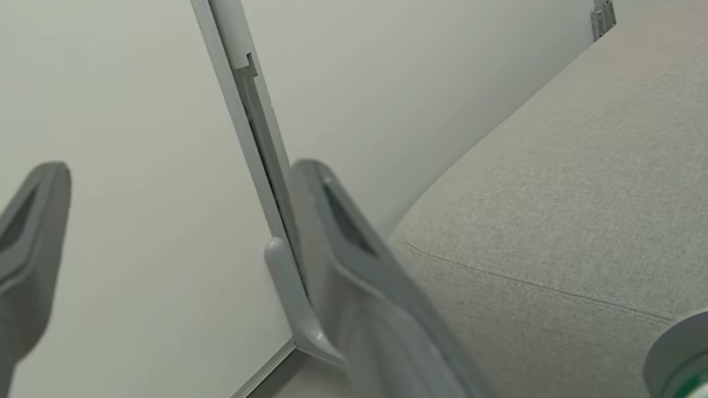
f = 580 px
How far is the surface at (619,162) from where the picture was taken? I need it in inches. 23.1 inches.
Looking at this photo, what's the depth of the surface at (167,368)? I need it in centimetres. 73.0 centimetres.
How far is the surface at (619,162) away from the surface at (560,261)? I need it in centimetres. 12.7 centimetres.
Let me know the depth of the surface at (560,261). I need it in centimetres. 52.0 centimetres.
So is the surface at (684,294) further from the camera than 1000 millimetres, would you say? No.
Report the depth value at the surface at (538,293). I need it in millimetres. 518 millimetres.
